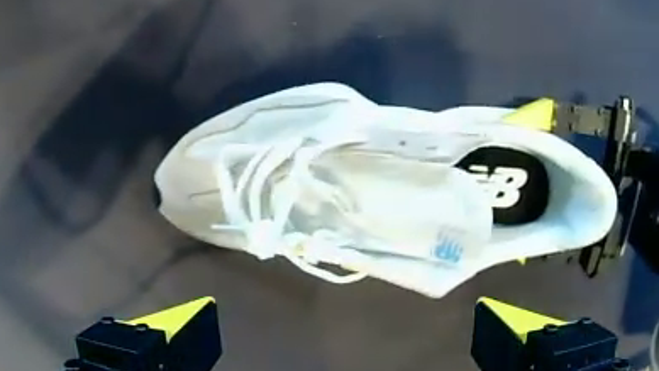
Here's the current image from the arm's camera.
Tell which is farther away: the tongue seen at (402, 207) or the insole seen at (514, 177). insole
What would a ruler say the tongue seen at (402, 207) is, lengthwise? Use mm. Number only. 94
What would you say the width of the tongue seen at (402, 207) is? Use mm. Number only. 46
What is the distance between the camera and the shoe seen at (326, 178)? Use mm. Number only. 180
